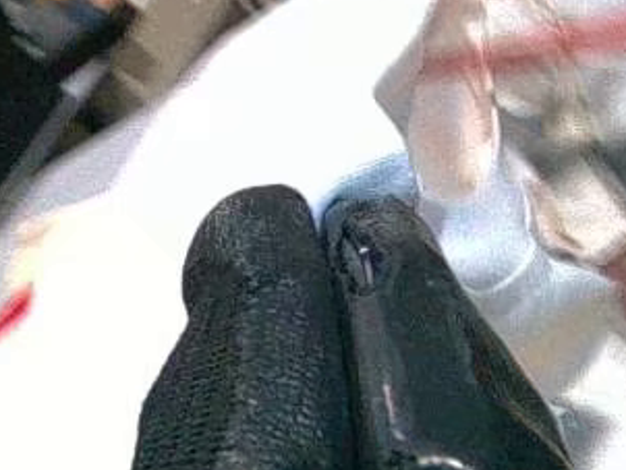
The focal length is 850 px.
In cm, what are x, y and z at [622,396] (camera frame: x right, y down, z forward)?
(8.8, 4.6, 25.3)

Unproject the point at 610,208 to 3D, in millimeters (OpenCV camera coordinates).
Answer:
(109, -11, 322)

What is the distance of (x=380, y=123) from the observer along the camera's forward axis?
0.355ft

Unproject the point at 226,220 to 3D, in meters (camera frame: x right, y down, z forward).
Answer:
(-0.009, -0.002, 0.085)

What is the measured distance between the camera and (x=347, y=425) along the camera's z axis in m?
0.07

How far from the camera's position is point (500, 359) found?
72 millimetres

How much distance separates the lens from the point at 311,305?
0.234ft

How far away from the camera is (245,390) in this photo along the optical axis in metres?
0.06

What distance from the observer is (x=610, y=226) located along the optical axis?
316 millimetres

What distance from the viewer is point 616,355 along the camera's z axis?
0.27m

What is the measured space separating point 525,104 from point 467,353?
0.34m

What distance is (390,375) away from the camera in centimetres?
6.5

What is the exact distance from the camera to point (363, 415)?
6.4 cm
